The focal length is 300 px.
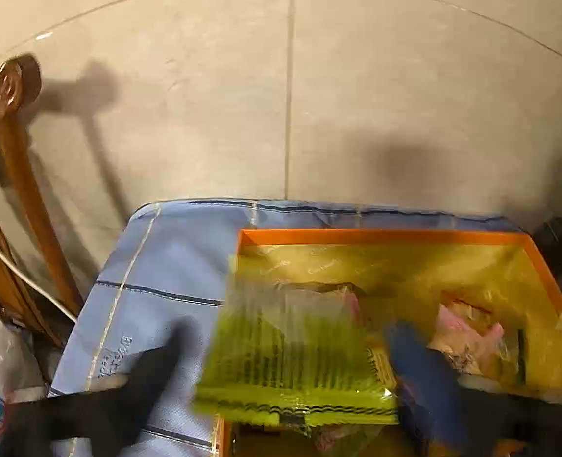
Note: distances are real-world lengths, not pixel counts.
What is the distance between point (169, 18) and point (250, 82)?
0.126 metres

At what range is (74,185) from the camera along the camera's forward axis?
0.466 metres

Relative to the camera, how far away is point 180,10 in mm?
254

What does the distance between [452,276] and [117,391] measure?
350 mm

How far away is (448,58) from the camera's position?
0.251 metres

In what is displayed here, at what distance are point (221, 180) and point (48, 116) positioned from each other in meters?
0.327

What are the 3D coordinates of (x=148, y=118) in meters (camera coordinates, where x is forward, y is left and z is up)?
(0.360, 0.179, 0.149)

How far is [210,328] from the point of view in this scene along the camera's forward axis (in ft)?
1.056

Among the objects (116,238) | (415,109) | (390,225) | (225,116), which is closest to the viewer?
(415,109)

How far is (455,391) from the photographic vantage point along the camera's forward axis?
64mm

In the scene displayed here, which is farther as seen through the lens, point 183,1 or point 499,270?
point 499,270

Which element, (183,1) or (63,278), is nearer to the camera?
(183,1)

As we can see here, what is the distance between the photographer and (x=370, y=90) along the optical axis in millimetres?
300

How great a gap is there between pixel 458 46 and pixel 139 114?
0.398m

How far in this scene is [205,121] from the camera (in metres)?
0.357

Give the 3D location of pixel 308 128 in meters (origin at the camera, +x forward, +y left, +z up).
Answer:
(0.347, -0.032, 0.120)

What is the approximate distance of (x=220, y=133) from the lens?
367 millimetres

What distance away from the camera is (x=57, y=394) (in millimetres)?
241

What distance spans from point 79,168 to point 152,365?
49.7cm

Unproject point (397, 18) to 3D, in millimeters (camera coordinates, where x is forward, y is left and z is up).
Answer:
(235, -114, 215)

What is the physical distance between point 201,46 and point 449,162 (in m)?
0.333

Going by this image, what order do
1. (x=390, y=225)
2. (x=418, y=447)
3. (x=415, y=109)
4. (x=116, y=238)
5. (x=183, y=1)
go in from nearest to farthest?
1. (x=418, y=447)
2. (x=183, y=1)
3. (x=415, y=109)
4. (x=390, y=225)
5. (x=116, y=238)

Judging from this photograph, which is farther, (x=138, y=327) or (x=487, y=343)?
(x=138, y=327)
